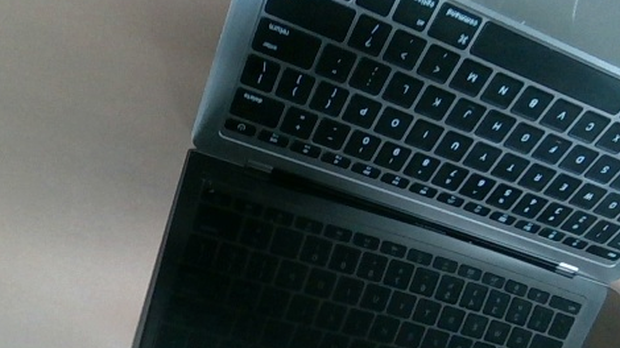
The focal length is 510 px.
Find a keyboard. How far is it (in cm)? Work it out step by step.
Pixel: (373, 78)
Endpoints: (440, 205), (502, 26)
Span in pixels = √((502 − 440)² + (205 − 26)²) = 189 px
Physical span ≈ 10.4 cm
Distance = focal length × physical span / span in pixels = 510 × 10.4 / 189 = 28.1 cm
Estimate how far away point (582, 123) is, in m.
0.274
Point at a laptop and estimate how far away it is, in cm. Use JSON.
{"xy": [445, 133], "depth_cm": 27.9}
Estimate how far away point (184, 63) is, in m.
0.259
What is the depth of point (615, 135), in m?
0.278
